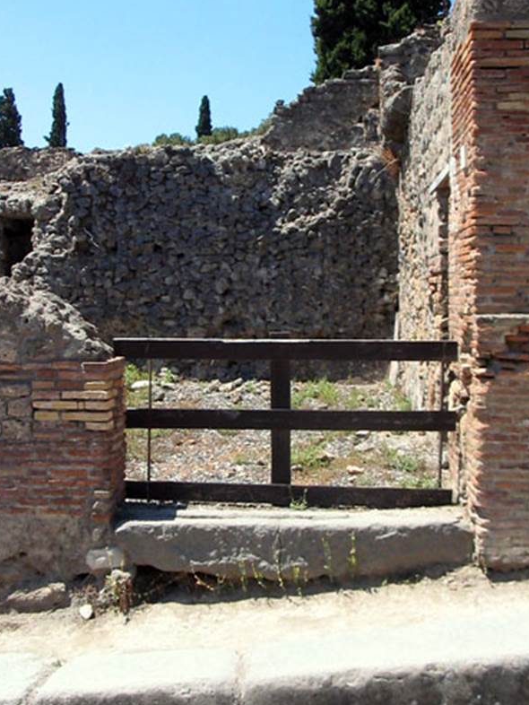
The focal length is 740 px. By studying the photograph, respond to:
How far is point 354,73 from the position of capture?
13.3 metres

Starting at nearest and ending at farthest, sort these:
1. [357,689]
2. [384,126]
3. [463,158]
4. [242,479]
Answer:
[357,689] < [463,158] < [242,479] < [384,126]

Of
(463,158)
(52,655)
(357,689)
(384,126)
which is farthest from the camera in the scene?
(384,126)

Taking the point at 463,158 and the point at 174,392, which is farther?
the point at 174,392

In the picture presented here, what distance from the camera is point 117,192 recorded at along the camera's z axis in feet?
41.7

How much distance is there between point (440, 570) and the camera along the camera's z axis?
4.55 metres

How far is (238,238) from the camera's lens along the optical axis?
1242cm

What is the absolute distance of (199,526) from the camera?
15.1 feet

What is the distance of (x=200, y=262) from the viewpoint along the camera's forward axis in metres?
12.5

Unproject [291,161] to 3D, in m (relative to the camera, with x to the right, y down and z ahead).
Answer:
(0.47, -3.30, 12.58)

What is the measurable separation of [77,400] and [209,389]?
6857 millimetres

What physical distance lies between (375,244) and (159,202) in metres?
3.78

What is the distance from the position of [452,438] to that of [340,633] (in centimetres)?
187

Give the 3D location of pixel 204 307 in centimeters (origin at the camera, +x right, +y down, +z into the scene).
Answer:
(-100, -76, 1242)

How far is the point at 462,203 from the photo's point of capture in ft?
16.3

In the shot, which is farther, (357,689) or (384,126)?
(384,126)

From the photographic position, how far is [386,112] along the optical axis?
1059 centimetres

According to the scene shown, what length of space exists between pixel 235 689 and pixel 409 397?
255 inches

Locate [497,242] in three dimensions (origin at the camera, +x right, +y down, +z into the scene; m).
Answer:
(1.44, -0.68, 4.54)

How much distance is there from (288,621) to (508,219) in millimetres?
2735

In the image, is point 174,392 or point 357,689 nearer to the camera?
point 357,689

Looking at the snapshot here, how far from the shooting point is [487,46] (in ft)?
14.7

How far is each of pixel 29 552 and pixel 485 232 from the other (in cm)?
347
